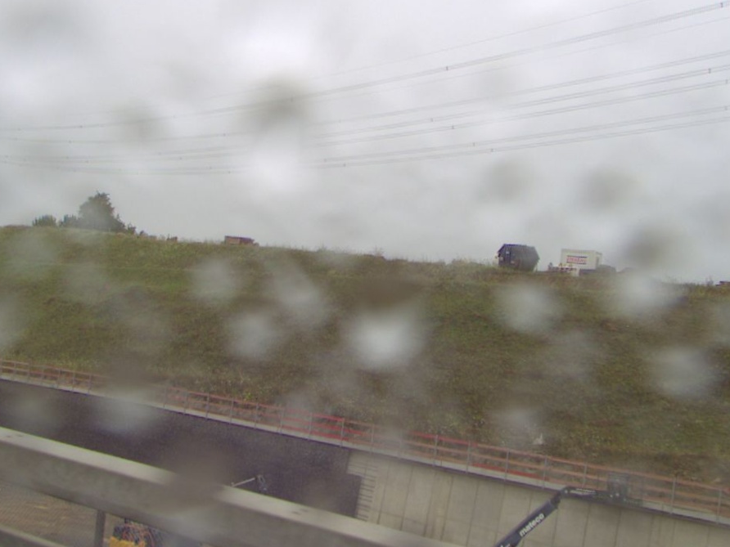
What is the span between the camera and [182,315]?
6307 cm

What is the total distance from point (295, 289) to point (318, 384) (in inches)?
580

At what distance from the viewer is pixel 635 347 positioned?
154 ft

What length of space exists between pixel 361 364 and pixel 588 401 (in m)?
14.1

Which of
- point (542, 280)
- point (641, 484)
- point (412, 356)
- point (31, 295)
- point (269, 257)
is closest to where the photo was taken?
point (31, 295)

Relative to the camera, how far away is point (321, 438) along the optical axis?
4286 centimetres

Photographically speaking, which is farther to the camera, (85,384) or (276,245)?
(276,245)

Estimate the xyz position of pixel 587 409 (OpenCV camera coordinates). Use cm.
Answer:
(1152, 688, 4285)

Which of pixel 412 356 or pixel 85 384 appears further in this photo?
pixel 412 356

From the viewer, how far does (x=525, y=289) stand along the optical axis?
5479cm

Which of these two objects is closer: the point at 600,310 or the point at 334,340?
the point at 600,310

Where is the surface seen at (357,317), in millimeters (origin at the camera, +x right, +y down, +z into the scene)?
(-629, 2985, 56083)

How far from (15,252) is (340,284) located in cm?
5809

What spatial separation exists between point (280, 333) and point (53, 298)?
53.6 m

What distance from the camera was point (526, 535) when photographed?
121ft

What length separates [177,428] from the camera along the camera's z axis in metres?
48.4

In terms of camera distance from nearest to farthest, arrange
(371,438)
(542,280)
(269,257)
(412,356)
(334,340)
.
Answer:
(371,438)
(412,356)
(334,340)
(542,280)
(269,257)

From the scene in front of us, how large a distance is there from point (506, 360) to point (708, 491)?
46.6 feet

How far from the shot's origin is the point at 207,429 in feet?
154

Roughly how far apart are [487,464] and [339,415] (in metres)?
9.51

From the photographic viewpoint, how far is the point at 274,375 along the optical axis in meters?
51.7

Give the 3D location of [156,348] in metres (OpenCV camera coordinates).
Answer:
(-15.50, 5.37, 58.82)

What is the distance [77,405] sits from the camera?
3383mm
